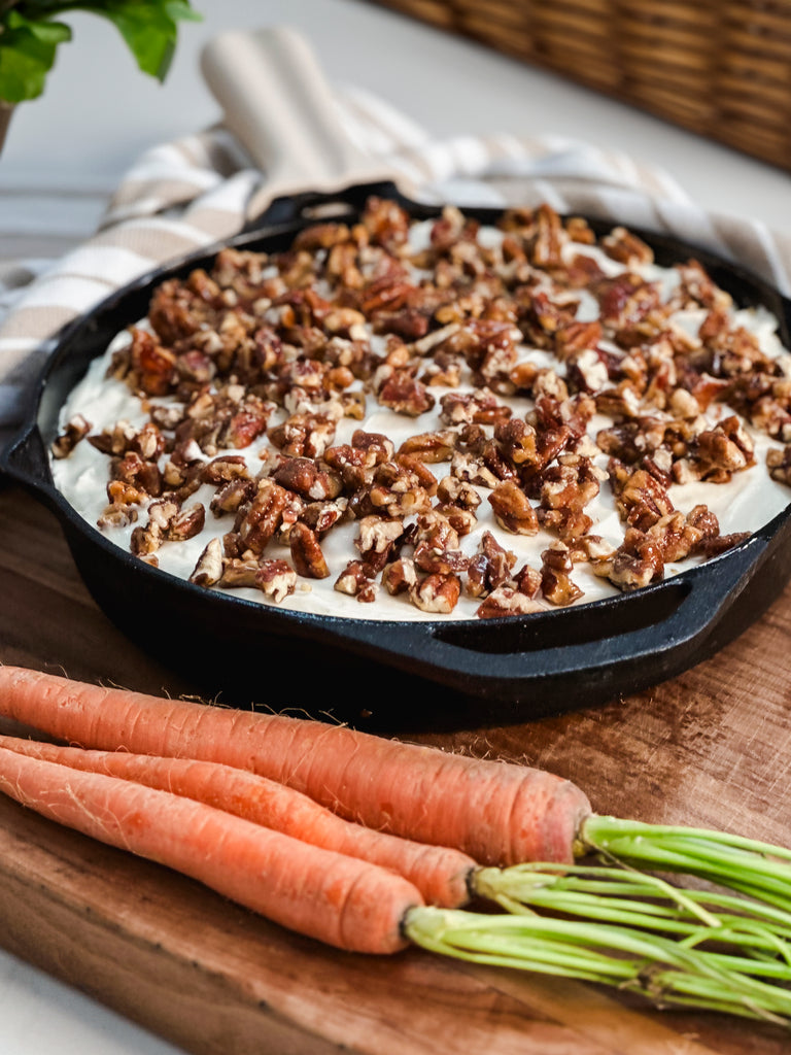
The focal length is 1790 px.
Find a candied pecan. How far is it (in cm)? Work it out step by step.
Position in the image: (263, 516)
Endpoints: (249, 548), (275, 483)
Size in pixels = √((275 − 249)² + (548 − 483)²) = 70 px
Actual size ≈ 2.3 cm
Depth = focal length × actual size / size in pixels = 1790 × 2.3 / 70 = 58.8 cm
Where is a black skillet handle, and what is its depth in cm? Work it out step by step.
Position in the image: (591, 649)
Endpoints: (370, 655), (753, 614)
Size in pixels = √((753 − 370)² + (655 − 614)²) = 385 px
Actual size ≈ 11.8 cm
Depth = focal length × actual size / size in pixels = 1790 × 11.8 / 385 = 54.9 cm
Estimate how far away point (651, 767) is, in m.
0.581
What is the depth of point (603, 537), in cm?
60.2
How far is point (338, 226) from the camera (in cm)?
79.0
